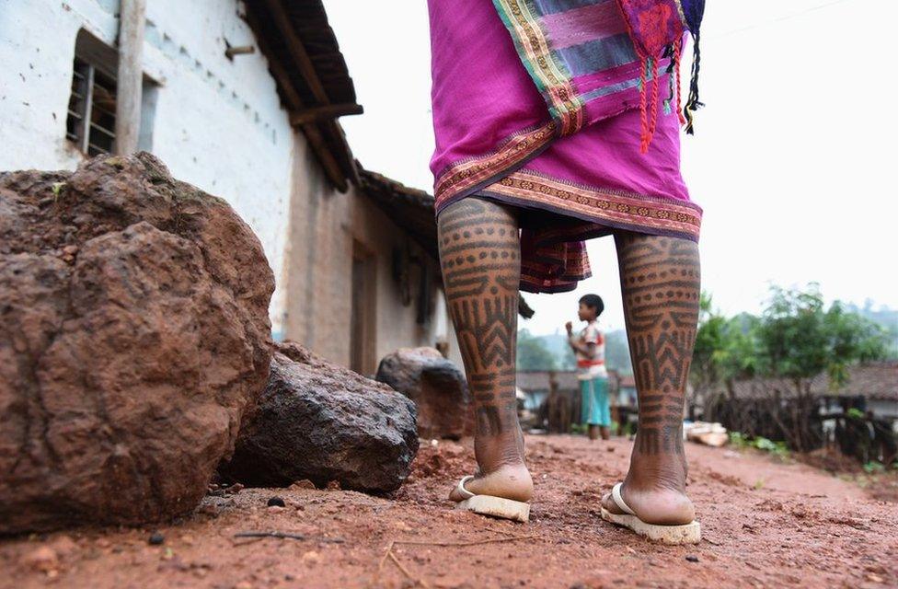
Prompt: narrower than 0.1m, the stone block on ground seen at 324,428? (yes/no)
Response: No.

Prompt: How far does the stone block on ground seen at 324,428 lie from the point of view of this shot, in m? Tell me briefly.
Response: About 1.48m.

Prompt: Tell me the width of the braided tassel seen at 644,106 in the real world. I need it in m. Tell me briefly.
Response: Just about 0.01m.

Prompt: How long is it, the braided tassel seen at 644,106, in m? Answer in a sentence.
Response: I'd guess 0.13m.

